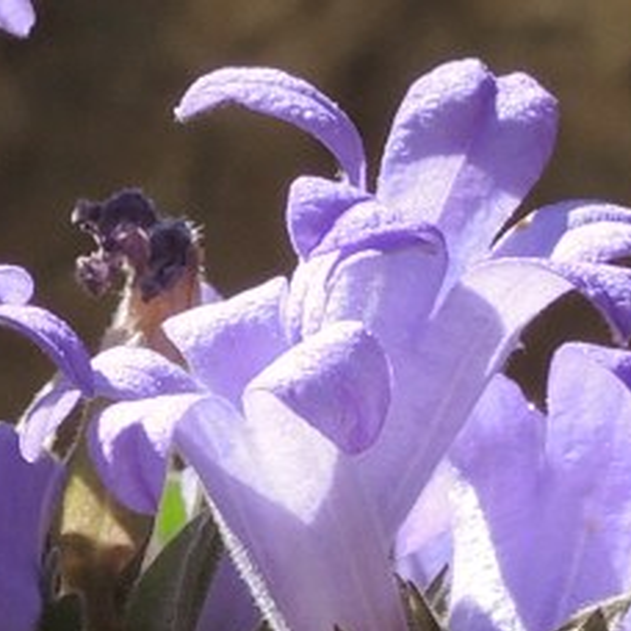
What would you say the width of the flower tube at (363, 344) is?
25 mm
